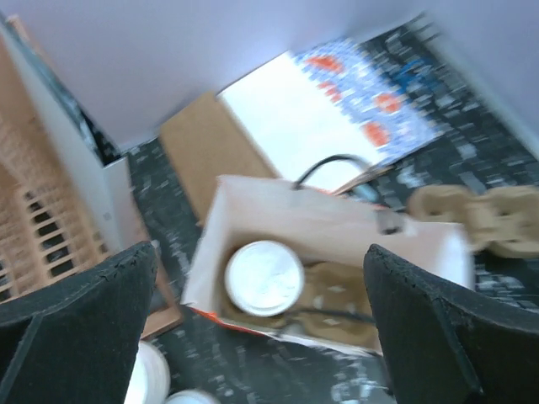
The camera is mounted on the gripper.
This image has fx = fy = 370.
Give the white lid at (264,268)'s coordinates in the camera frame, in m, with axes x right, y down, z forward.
(0.000, 0.076, 0.435)

